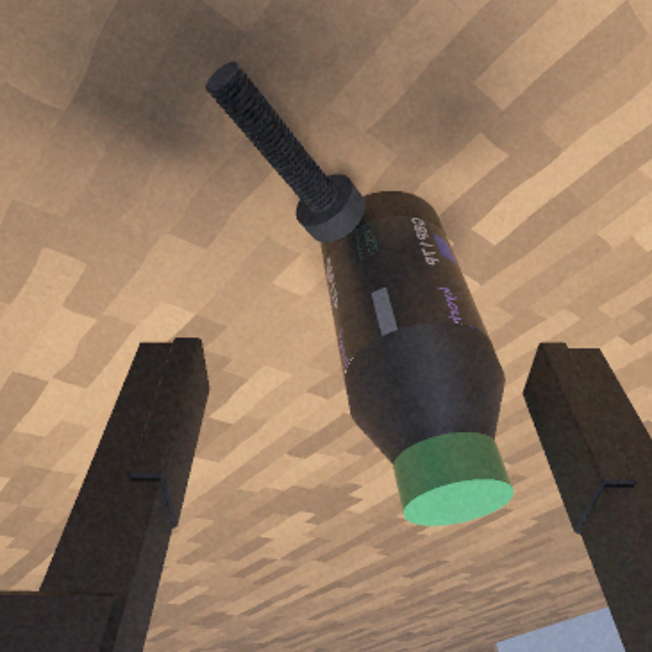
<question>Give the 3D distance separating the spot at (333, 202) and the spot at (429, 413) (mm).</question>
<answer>76</answer>
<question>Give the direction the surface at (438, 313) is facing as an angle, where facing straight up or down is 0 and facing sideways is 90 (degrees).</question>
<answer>90</answer>
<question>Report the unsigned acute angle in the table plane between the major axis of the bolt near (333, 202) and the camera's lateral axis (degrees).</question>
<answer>58</answer>
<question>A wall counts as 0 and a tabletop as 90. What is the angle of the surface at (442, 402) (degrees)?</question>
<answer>28</answer>
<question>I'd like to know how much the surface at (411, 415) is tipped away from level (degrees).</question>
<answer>62</answer>
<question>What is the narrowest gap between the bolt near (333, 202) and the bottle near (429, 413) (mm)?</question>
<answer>5</answer>
